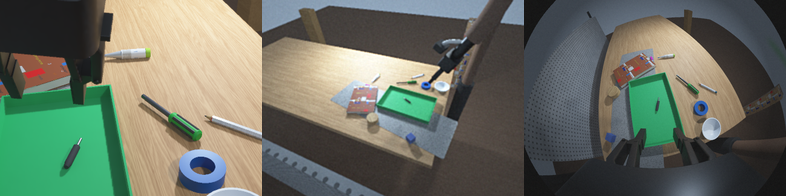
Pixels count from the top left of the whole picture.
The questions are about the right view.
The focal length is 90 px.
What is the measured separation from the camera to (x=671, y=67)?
16.47 inches

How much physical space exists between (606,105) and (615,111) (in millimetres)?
69

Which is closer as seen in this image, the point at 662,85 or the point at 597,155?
the point at 662,85

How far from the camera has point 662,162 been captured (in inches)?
10.08

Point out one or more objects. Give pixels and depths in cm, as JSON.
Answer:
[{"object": "cube", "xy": [610, 137], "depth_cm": 28.6}, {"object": "tray", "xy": [646, 107], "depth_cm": 34.7}, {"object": "screwdriver", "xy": [689, 86], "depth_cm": 34.5}, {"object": "plug", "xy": [657, 105], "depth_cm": 33.4}, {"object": "bowl", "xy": [711, 128], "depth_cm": 27.5}, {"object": "pencil", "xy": [708, 87], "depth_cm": 33.8}]

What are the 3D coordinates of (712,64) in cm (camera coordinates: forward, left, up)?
(39.9, -33.4, 19.5)

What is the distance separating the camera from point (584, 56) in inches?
21.46

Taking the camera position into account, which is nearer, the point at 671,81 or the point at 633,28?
the point at 671,81

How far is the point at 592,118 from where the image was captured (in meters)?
0.56

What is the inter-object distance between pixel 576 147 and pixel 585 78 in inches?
21.37

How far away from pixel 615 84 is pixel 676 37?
1.834 feet

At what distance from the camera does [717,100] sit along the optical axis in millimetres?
318

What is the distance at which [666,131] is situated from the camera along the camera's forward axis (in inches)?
11.83

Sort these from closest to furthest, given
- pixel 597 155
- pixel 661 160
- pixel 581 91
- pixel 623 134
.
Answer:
pixel 661 160 < pixel 623 134 < pixel 597 155 < pixel 581 91

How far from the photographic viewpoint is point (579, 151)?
30.6 centimetres

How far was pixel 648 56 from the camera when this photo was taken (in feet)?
1.55

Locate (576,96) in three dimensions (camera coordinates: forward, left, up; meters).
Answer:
(0.427, 0.548, 0.006)

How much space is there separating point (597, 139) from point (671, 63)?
2.460 feet
